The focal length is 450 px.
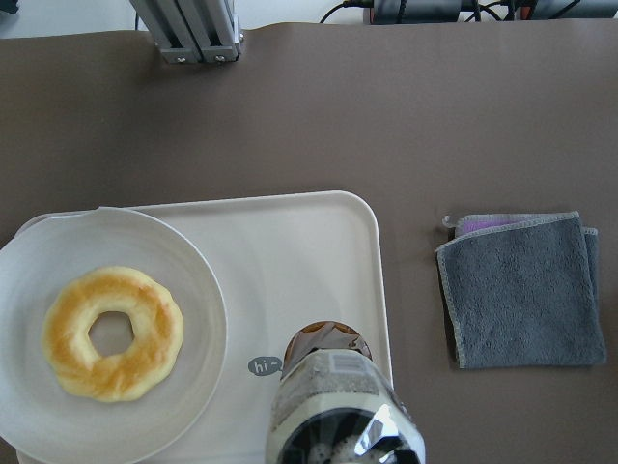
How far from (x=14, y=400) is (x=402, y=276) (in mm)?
327

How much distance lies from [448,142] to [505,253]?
0.350 ft

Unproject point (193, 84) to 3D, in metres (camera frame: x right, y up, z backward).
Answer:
(-0.102, 0.128, -0.392)

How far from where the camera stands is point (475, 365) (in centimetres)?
36.7

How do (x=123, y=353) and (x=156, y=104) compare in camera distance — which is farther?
(x=156, y=104)

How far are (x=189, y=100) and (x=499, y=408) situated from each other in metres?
0.373

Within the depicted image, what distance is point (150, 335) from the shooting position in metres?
0.344

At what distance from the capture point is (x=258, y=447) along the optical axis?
368mm

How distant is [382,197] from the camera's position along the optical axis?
386 millimetres

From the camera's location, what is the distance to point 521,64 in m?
0.396

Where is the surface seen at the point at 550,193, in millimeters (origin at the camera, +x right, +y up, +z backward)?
(209, 32, -388)

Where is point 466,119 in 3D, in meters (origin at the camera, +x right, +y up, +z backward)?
(0.137, 0.098, -0.392)

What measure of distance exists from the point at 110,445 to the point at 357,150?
0.314 meters

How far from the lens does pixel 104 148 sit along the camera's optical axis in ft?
1.268

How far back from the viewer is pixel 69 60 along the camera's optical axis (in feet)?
1.288

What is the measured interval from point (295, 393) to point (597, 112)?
1.217 feet

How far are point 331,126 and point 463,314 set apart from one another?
19.5 centimetres

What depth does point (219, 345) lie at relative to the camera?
36.3 centimetres

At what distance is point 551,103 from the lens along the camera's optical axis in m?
0.394

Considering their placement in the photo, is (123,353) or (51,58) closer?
(123,353)
